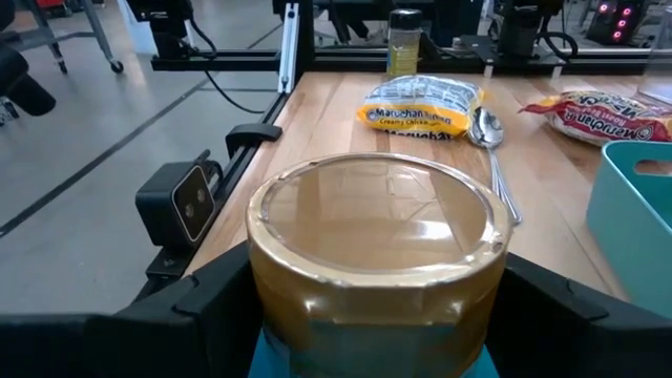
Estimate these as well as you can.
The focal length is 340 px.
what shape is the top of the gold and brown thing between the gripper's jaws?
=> its top is round, like a disc.
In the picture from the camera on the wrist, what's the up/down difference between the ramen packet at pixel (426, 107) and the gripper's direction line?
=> Up 0.009 m
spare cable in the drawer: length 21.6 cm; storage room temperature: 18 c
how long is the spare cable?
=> 21.6 cm
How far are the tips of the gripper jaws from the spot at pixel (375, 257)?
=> Approx. 0.031 m
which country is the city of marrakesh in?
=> marrakesh is in morocco.
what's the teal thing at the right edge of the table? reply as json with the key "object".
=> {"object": "plastic basket"}
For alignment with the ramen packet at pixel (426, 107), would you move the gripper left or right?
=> Right
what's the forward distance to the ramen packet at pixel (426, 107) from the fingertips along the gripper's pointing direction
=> Approx. 0.282 m
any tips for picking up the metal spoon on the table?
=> grip it gently around the middle of its handle and lift it straight up.
